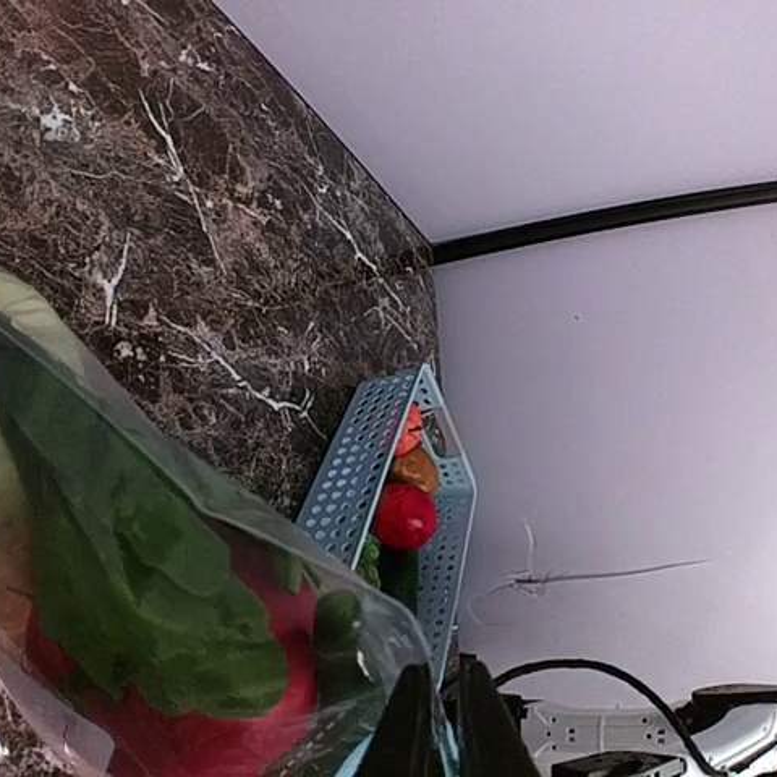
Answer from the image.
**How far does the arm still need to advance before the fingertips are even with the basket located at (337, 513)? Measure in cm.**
Around 30.9 centimeters.

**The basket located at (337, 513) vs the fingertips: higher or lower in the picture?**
Higher.

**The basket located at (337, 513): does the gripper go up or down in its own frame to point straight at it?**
Down.

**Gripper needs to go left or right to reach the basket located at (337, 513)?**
Left.

